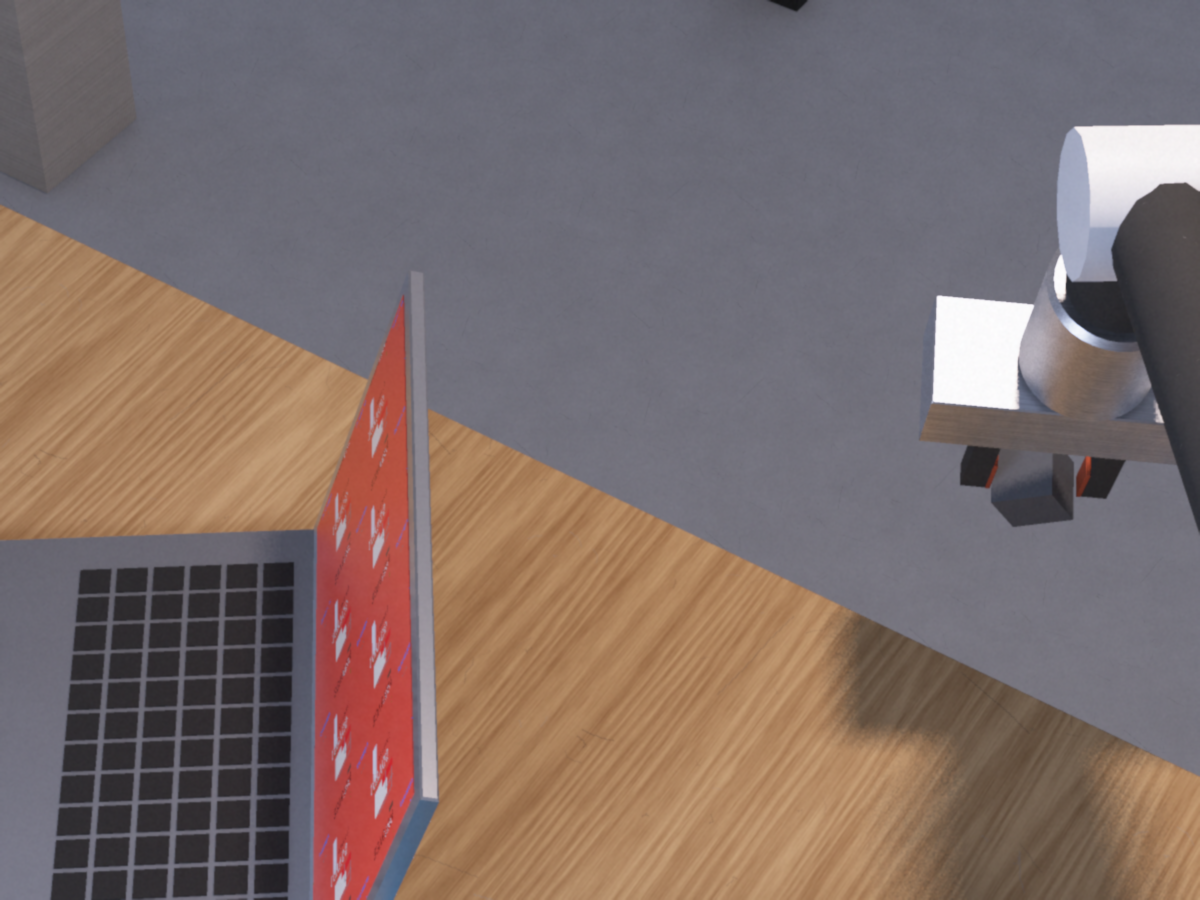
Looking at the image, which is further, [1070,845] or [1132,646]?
[1132,646]

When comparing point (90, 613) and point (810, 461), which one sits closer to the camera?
point (90, 613)

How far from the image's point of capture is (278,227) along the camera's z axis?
2.964m

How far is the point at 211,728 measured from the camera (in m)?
1.331

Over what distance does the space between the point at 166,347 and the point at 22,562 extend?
18.3 cm

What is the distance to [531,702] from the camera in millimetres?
1362

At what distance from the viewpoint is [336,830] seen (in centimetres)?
122.8

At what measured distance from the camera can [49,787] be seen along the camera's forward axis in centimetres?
130.5

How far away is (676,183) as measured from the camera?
3.027 m

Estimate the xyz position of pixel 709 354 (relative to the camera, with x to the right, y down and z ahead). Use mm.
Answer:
(116, -101, 2838)

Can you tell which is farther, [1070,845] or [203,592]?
[203,592]

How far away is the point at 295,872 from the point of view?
1.274 m

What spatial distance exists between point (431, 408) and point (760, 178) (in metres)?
0.513

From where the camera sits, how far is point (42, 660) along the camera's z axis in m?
1.359

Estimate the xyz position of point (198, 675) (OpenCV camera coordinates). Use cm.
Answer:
(-20.3, 11.4, 135.4)

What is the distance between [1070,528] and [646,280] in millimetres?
549

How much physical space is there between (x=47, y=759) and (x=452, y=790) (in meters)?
0.199
